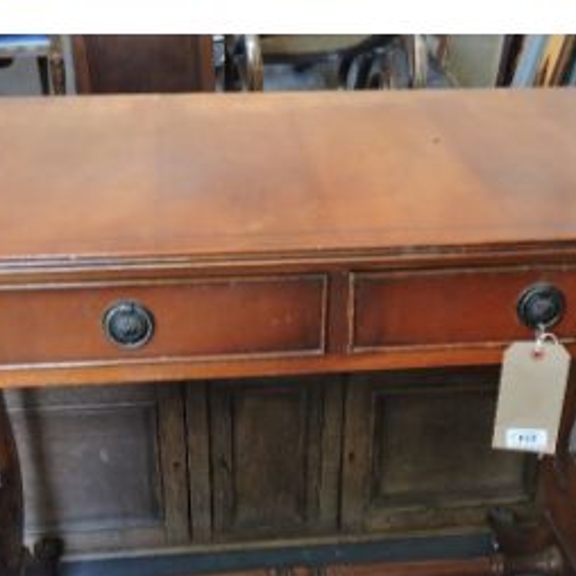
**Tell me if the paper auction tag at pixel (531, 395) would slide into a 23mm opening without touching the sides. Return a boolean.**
false

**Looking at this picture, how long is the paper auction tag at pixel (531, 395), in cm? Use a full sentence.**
The real-world length of the paper auction tag at pixel (531, 395) comes to approximately 10.1cm.

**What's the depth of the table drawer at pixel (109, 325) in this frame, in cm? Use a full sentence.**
The table drawer at pixel (109, 325) appears at a camera distance of 127.0cm.

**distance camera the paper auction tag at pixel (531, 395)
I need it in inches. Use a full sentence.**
The paper auction tag at pixel (531, 395) sits 52.9in from the camera.

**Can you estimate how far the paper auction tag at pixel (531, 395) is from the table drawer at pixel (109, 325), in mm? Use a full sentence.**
The Euclidean distance from the table drawer at pixel (109, 325) to the paper auction tag at pixel (531, 395) measures 379mm.

